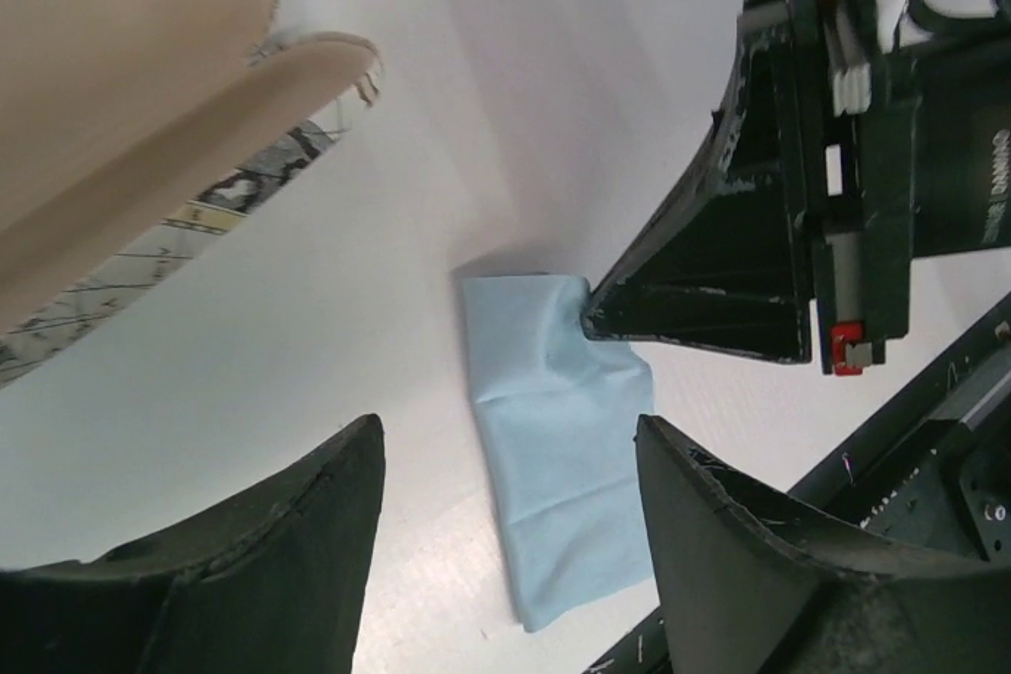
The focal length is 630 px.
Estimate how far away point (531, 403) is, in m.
0.246
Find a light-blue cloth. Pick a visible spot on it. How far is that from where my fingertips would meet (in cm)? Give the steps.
Where the fingertips would meet: at (509, 431), depth ~ 14.9 cm
Light-blue cloth: at (558, 385), depth ~ 24.9 cm
Forward = object depth - fingertip depth = 24.9 - 14.9 = 10.0 cm
Right of the fingertips ~ 1.8 cm
Down from the fingertips ~ -0.6 cm
Distance = sqrt(forward**2 + right**2 + down**2) = sqrt(10.0**2 + 1.8**2 + (-0.6)**2) = 10.2 cm
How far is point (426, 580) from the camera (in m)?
0.227
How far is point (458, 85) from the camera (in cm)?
24.2
